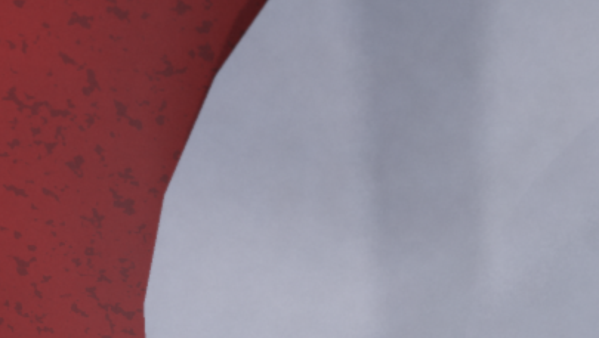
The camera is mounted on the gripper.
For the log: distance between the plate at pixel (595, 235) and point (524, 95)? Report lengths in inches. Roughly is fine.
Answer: 1 in.
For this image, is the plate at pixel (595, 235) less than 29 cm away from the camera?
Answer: Yes.
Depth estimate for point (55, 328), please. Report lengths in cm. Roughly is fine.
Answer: 17 cm.
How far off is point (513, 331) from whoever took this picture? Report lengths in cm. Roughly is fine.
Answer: 16 cm.
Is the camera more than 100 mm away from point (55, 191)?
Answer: Yes.
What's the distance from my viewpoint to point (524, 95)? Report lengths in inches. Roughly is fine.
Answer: 5 in.
